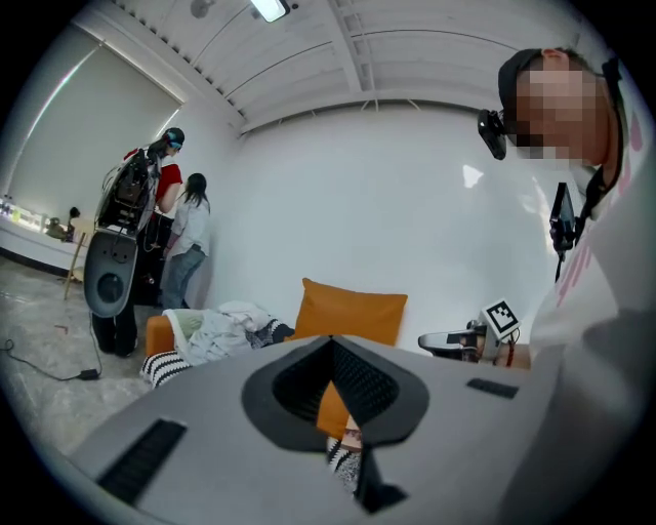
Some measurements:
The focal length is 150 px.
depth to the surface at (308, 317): 69.9 centimeters
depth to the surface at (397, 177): 85.9 centimeters
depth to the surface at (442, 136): 78.7 centimeters
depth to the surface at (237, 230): 130.9 centimeters
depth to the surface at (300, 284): 94.3 centimeters
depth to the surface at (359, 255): 84.6 centimeters
